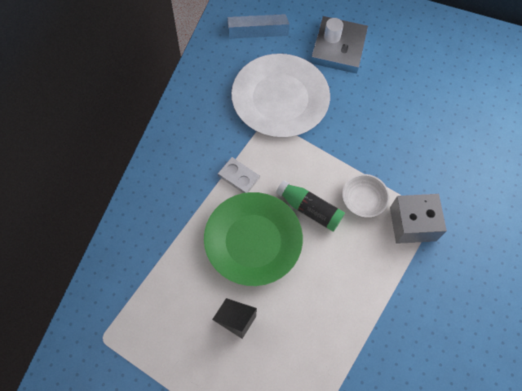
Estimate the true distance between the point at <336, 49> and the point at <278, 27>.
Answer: 0.14 meters.
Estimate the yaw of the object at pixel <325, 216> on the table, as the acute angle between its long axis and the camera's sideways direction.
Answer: 33°.
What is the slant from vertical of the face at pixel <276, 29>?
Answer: 0°.
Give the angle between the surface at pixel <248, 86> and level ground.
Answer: 18°.
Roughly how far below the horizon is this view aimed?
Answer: 67°.
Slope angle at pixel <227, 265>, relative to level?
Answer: 29°.
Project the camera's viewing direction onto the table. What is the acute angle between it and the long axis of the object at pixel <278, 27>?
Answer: 82°.
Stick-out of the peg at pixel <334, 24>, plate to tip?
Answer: 0.04 meters.
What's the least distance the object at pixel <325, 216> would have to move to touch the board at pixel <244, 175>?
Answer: 0.05 meters.
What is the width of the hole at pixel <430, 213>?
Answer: 0.02 meters.
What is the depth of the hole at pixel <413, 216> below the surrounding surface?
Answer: 0.03 meters.
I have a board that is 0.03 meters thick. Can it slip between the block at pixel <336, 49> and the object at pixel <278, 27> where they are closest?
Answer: Yes.
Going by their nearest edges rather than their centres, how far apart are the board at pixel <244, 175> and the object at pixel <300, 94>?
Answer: 0.08 meters.
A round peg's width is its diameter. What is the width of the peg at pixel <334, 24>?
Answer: 0.04 meters.
